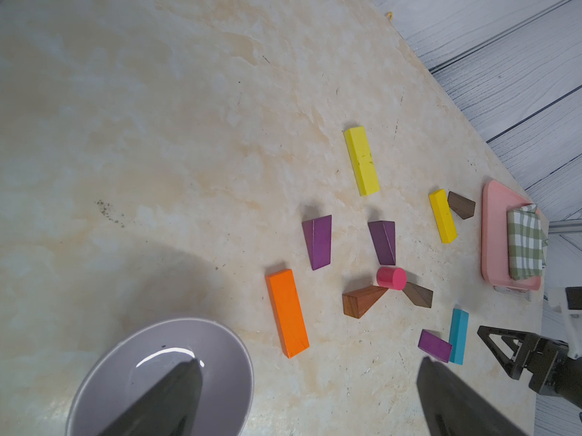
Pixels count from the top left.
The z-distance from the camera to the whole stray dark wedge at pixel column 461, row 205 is 45.3 cm.
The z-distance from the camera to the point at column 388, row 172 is 38.8 cm.
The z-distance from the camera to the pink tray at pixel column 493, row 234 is 52.6 cm.
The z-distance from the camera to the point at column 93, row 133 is 22.0 cm.
